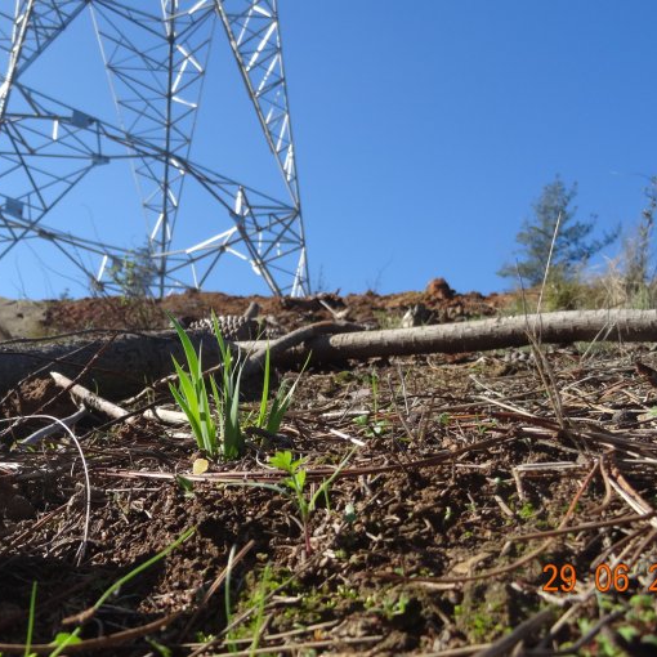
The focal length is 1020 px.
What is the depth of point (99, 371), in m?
1.321
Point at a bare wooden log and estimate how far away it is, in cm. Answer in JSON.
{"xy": [63, 357], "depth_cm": 123.2}
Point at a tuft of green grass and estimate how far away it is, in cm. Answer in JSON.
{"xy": [224, 397], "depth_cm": 83.2}
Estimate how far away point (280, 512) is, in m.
0.709
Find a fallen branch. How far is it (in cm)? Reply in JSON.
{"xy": [108, 405], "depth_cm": 106.5}
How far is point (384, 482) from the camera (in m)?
0.707
